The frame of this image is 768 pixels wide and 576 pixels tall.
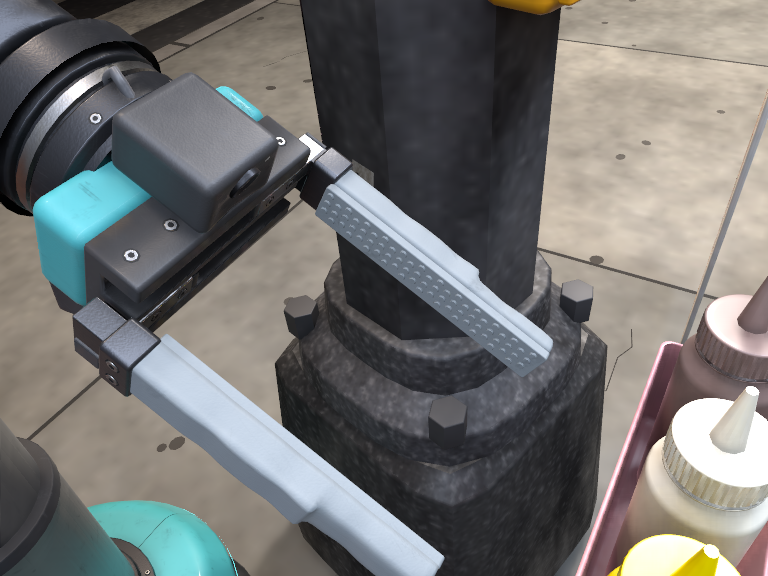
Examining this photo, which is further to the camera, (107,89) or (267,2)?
(267,2)

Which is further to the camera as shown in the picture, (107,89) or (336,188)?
(336,188)

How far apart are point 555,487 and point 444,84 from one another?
2.163ft

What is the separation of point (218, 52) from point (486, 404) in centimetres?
290.8

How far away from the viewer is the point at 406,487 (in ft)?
2.56

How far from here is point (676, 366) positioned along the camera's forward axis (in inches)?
14.63

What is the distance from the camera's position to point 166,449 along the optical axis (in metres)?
1.40

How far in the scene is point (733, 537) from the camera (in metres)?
0.29

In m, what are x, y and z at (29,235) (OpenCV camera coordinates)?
(-1.175, -0.174, 2.076)

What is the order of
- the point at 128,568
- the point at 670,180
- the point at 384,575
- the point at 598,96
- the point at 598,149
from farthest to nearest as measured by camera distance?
the point at 598,96
the point at 598,149
the point at 670,180
the point at 128,568
the point at 384,575

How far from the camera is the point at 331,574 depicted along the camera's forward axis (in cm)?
116.7

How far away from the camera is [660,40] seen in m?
2.85

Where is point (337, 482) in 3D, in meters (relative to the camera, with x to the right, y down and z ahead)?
(-0.013, 0.053, 0.172)

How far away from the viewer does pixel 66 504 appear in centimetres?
61.6

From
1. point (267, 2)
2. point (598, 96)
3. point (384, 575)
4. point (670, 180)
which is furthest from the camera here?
point (267, 2)

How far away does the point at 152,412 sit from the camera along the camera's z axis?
1.48 metres

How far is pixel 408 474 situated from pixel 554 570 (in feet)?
1.67

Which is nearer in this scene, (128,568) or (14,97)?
(14,97)

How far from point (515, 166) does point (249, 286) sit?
1.29 meters

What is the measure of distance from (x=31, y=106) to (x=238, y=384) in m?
1.40

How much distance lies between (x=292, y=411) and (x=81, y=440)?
2.503 ft

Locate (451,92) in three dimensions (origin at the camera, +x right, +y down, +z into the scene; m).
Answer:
(0.058, -0.169, 0.542)

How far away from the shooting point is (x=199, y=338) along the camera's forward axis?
5.432 feet
